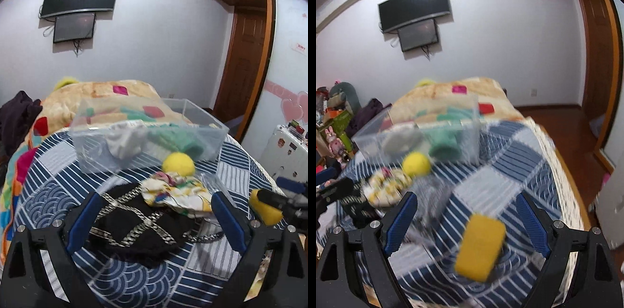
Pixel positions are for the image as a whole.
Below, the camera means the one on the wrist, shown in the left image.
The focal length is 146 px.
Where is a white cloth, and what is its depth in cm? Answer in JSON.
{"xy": [125, 140], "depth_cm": 19.0}
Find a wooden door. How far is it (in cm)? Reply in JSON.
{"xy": [241, 59], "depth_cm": 148.2}
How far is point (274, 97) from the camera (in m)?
0.87
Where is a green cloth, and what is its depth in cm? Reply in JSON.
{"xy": [172, 139], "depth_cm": 21.4}
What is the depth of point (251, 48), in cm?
126.4
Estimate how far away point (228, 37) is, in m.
1.49
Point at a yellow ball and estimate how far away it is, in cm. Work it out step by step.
Pixel: (178, 162)
Edge pixels: (164, 160), (195, 167)
Span in pixels = √((195 − 164)² + (167 − 160)²) = 32 px
Actual span ≈ 4.7 cm
Distance = focal length × actual span ÷ span in pixels = 146 × 4.7 ÷ 32 = 21.4 cm
